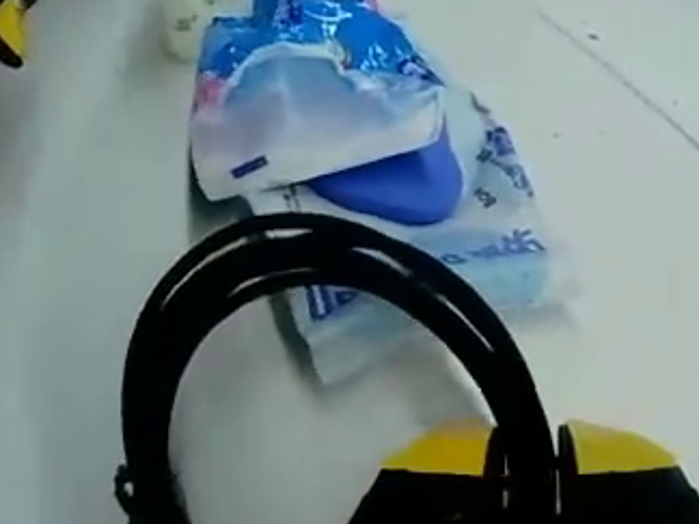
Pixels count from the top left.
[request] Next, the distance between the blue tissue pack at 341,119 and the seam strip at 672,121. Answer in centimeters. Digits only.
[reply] 24.3
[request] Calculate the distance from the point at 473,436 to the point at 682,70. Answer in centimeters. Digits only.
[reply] 39.9
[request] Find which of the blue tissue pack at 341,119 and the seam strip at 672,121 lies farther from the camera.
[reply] seam strip
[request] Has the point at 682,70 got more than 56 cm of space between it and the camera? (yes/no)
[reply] No
